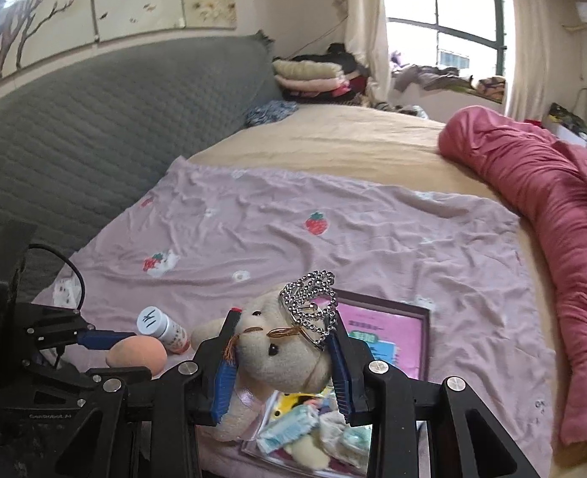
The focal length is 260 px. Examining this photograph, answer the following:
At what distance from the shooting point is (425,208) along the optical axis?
0.660 meters

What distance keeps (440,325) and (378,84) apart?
2.428 meters

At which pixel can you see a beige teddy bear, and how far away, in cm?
(277, 351), 8.9 cm

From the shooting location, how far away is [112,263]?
1.881ft

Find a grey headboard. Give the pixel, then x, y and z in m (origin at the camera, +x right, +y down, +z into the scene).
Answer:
(78, 120), at (-0.706, -0.403, 0.577)

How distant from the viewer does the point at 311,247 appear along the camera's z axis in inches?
22.20

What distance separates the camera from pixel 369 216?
25.63 inches

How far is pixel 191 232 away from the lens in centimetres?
66.0

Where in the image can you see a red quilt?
[565,222]

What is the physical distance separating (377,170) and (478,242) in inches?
17.59

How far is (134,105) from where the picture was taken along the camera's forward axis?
2.558 feet

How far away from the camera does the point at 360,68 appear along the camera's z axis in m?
2.133

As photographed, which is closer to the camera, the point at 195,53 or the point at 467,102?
the point at 195,53

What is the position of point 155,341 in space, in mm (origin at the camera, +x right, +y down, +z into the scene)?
(-121, 89, 194)

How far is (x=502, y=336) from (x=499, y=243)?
31.2cm

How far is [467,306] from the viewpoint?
0.410 m

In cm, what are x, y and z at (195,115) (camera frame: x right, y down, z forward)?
(-46.1, -59.3, 108.7)

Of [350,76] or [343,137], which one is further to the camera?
[350,76]

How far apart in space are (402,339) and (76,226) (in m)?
0.938

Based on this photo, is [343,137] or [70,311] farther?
[343,137]
